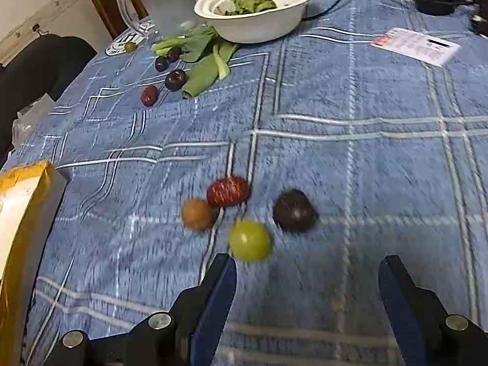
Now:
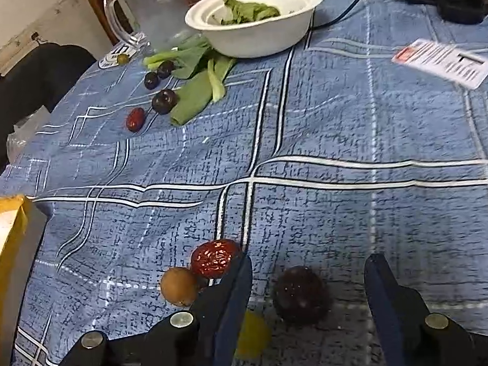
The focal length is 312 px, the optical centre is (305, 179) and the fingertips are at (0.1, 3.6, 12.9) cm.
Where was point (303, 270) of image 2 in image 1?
[297, 193]
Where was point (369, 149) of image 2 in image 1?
[347, 110]
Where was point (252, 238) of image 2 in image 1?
[255, 176]
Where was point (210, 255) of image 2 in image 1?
[223, 186]
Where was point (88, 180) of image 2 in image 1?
[107, 146]
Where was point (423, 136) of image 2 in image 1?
[391, 100]
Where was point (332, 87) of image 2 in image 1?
[320, 65]
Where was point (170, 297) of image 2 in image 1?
[189, 220]
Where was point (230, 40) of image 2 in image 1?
[233, 28]
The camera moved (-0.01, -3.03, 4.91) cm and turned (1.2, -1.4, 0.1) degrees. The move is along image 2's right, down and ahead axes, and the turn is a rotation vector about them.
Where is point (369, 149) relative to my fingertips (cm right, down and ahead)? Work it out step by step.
Same point in image 1: (347, 110)
Lens distortion: small
Without the rotation = (347, 110) rotated by (-1.2, 1.4, -0.1) degrees = (354, 117)
Parallax in y = 117 - 149 = -32 px
Pixels from centre = 117 - 179 = -62 px
Depth = (focal length * move down - pixels from centre * move ahead) / parallax = (312 * (-3.03) - (-62) * 4.91) / (-32) = (-945.36 - (-304.42)) / (-32) = -640.94 / (-32) = 20.0 cm
Right of the camera = (x - centre x) * depth / focal length = (369 - 305) * 20.0 / 312 = 4.1 cm
Down from the camera = (y - centre y) * depth / focal length = (149 - 179) * 20.0 / 312 = -1.9 cm
Offset = (right, down, depth) - fingertips = (4.1, -1.9, 20.0) - (0.1, 3.6, 12.9) = (4.0, -5.5, 7.1) cm
Between the fingers? no
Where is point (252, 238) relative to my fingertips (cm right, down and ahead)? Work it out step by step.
Same point in image 1: (255, 176)
Lens distortion: small
Without the rotation = (255, 176) rotated by (-1.2, 1.4, -0.1) degrees = (263, 183)
Parallax in y = 183 - 238 = -55 px
Pixels from centre = 183 - 179 = 4 px
Depth = (focal length * move down - pixels from centre * move ahead) / parallax = (312 * (-3.03) - 4 * 4.91) / (-55) = (-945.36 - 19.64) / (-55) = -965 / (-55) = 17.5 cm
Right of the camera = (x - centre x) * depth / focal length = (252 - 305) * 17.5 / 312 = -3.0 cm
Down from the camera = (y - centre y) * depth / focal length = (238 - 179) * 17.5 / 312 = 3.3 cm
Offset = (right, down, depth) - fingertips = (-3.0, 3.3, 17.5) - (0.1, 3.6, 12.9) = (-3.1, -0.3, 4.6) cm
Between the fingers? no
